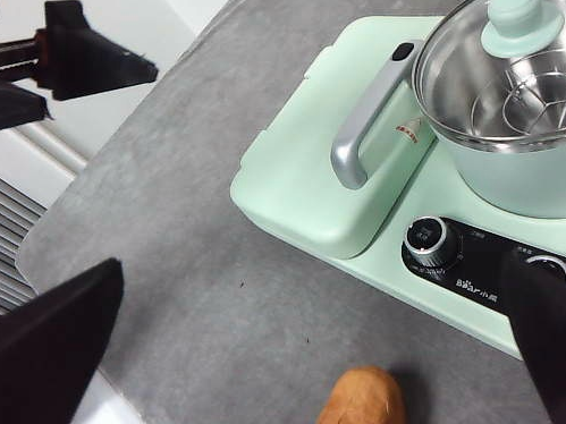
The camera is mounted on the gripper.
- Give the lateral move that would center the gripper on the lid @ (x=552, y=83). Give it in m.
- Right 0.160 m
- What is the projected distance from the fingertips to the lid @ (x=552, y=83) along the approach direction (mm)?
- 230 mm
